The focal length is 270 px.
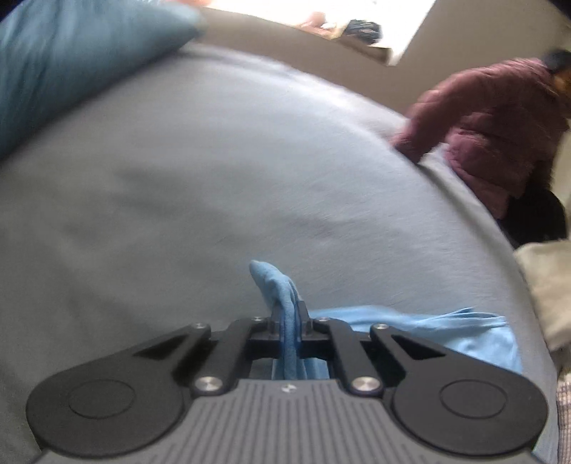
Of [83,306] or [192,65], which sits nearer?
[83,306]

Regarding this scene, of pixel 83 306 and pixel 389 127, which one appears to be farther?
pixel 389 127

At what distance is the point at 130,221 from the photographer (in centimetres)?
22.7

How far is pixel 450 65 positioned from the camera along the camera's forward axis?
1.163 meters

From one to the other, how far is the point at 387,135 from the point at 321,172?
0.407 meters

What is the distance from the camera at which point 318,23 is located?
1261mm

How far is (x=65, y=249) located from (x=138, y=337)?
0.379 feet

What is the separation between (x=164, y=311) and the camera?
192 mm

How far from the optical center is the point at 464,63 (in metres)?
1.139

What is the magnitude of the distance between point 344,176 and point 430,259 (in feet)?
0.617

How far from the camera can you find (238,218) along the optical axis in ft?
0.908

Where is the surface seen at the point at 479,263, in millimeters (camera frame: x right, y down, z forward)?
(383, 30, 428)

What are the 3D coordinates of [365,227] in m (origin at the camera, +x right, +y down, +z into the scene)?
(0.104, -0.028, 0.344)

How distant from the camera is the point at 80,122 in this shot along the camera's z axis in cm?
28.4

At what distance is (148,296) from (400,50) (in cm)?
174.8

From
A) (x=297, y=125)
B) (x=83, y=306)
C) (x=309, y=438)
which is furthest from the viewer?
(x=297, y=125)

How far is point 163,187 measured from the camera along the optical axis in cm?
26.6

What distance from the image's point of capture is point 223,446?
0.137 feet

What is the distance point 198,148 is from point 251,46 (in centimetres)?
121.8

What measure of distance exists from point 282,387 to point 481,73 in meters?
0.834

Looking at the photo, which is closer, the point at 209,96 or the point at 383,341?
the point at 383,341

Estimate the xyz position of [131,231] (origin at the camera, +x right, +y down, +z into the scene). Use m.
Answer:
(-0.149, -0.016, 0.222)

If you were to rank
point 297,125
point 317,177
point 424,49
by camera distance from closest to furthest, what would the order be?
point 317,177
point 297,125
point 424,49
